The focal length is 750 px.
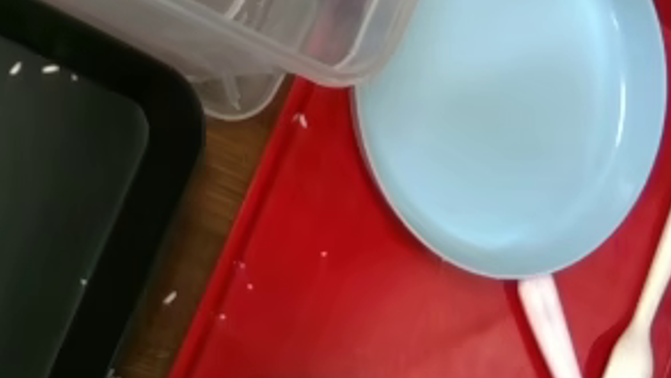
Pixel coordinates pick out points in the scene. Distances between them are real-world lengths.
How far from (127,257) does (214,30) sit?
11.4 centimetres

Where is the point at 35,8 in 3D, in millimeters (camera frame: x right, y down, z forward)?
(-107, -65, 252)

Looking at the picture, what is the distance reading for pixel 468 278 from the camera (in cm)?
38.3

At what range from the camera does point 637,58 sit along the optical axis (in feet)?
1.35

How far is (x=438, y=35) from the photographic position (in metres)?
0.36

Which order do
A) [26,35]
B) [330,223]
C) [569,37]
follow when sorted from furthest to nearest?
1. [569,37]
2. [330,223]
3. [26,35]

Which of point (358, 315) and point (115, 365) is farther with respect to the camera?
point (358, 315)

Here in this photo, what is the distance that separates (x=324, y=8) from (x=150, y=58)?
0.213 feet

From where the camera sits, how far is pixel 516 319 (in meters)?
0.40

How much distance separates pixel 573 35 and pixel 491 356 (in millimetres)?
169

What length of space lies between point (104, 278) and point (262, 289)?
0.238ft

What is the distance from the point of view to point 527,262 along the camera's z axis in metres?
0.38

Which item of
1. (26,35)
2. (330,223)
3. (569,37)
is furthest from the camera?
(569,37)

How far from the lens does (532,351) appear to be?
40.6 centimetres

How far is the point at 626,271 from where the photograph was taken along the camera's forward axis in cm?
43.7

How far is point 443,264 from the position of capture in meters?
0.38

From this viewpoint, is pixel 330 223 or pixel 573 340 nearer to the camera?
pixel 330 223

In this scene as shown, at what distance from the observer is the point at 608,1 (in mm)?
405

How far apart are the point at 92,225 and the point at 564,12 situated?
26.1 centimetres

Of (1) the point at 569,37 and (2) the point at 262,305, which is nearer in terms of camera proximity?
(2) the point at 262,305

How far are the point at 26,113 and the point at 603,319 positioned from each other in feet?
1.05

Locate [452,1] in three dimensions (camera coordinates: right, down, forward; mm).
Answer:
(53, -90, 367)

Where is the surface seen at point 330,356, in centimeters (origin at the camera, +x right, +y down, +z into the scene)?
(-0.4, 7.7, 34.7)
